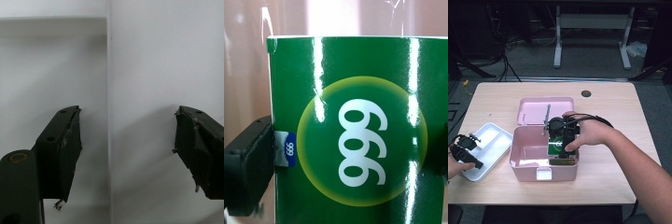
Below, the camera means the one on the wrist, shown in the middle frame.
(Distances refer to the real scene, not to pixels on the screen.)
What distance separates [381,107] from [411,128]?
0.046 ft

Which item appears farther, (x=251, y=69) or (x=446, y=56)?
(x=251, y=69)

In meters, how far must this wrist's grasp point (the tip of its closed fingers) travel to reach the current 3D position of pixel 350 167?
0.037

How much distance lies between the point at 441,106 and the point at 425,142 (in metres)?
0.015

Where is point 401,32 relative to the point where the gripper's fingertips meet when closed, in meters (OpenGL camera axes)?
(0.059, 0.091, -0.101)

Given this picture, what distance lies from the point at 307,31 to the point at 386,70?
16.2 cm

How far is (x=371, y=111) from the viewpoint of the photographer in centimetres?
7.5

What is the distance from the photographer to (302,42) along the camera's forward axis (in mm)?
72

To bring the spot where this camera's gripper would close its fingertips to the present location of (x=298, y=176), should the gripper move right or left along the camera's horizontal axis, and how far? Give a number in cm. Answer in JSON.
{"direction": "left", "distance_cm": 2.5}

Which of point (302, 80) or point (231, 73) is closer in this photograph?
point (302, 80)

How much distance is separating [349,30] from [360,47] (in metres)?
0.154

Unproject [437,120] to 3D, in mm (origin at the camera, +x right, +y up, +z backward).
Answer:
(39, -3, -77)

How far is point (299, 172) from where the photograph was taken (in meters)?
0.080

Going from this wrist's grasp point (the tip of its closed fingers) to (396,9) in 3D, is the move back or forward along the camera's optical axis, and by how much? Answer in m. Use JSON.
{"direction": "forward", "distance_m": 0.097}

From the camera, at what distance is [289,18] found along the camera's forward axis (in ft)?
0.686

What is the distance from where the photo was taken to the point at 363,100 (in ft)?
0.245

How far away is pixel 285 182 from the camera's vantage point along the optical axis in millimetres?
81

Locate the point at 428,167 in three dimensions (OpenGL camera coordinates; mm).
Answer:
(37, -22, -79)

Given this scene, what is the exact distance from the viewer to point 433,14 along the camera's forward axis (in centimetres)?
21.0

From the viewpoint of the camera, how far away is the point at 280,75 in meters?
0.075

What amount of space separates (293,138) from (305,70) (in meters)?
0.026

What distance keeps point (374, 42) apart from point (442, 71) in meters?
0.028

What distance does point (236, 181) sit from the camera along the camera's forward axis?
63mm

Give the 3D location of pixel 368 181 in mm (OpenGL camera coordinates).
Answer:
(13, -27, -79)

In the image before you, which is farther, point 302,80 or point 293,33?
point 293,33
